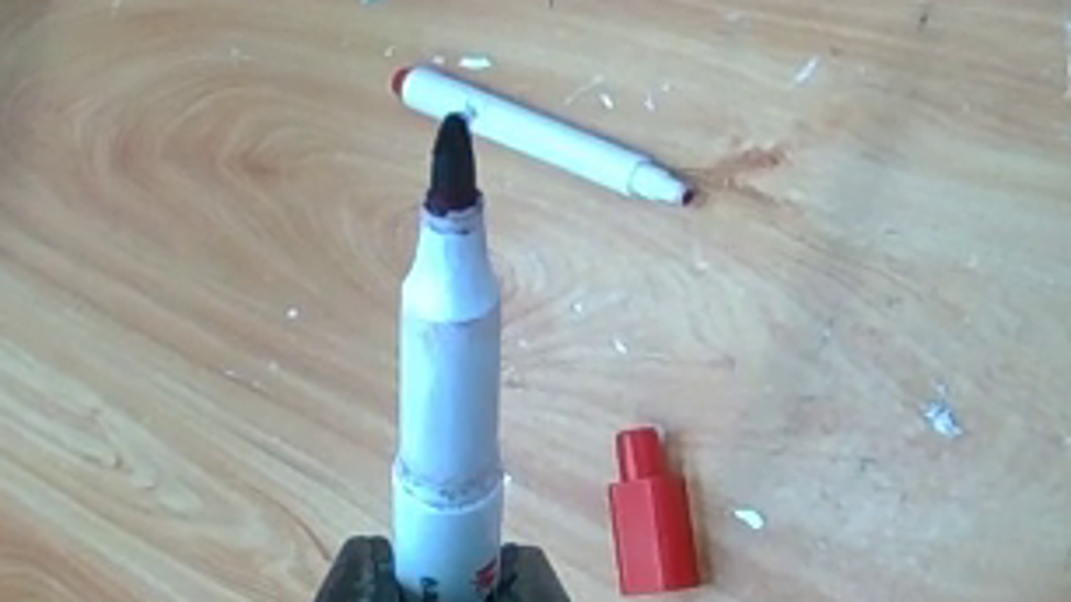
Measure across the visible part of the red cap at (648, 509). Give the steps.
Real size ≈ 3.3 cm
Opposite edges: (635, 428), (662, 590)
Size in the image = √((662 − 635)² + (590 − 428)²) = 164 px
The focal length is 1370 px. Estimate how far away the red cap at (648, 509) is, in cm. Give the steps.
Depth = focal length × real size ÷ size in the image = 1370 × 3.3 ÷ 164 = 27.6 cm
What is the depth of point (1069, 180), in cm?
24.3
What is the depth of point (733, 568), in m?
0.276
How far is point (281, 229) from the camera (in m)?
0.353
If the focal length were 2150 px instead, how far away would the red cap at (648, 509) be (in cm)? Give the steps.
Depth = focal length × real size ÷ size in the image = 2150 × 3.3 ÷ 164 = 43.3 cm
